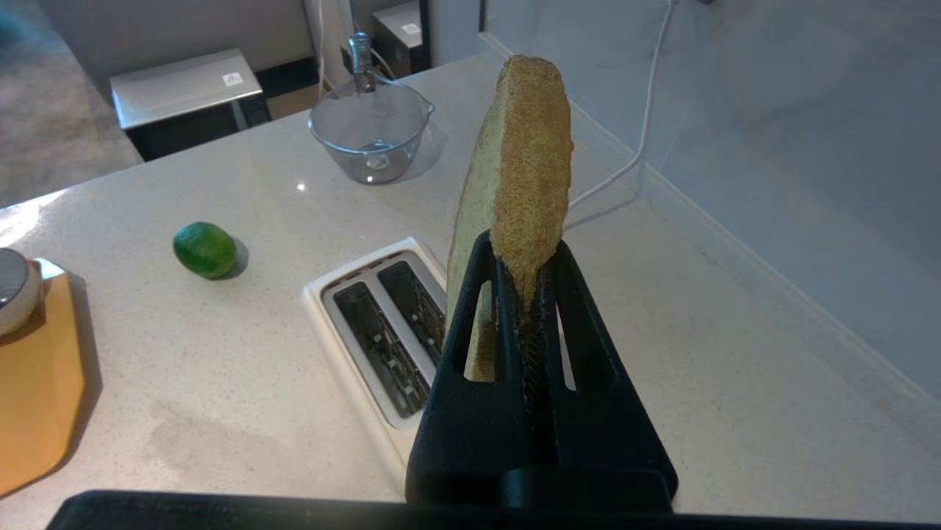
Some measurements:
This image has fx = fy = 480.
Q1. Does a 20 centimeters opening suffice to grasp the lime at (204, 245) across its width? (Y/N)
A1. Y

